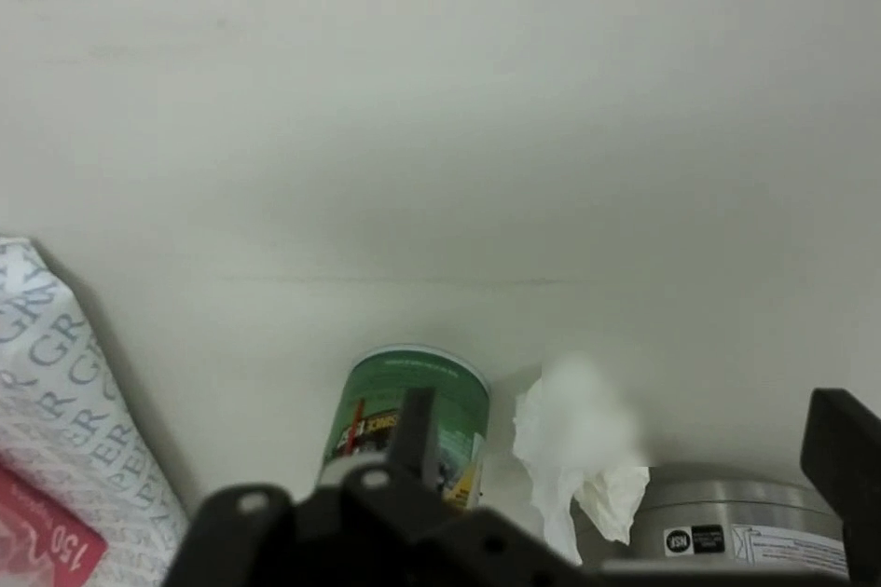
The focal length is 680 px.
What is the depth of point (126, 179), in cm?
23.4
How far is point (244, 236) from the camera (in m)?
0.248
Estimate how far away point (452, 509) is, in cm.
10.7
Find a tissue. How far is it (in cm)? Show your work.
Location: (579, 455)
Edge pixels: (550, 365), (612, 540)
Span in the image = √((612 − 550)² + (540 − 365)²) = 186 px
Physical span ≈ 7.7 cm
Depth = focal length × physical span ÷ span in the image = 680 × 7.7 ÷ 186 = 28.2 cm
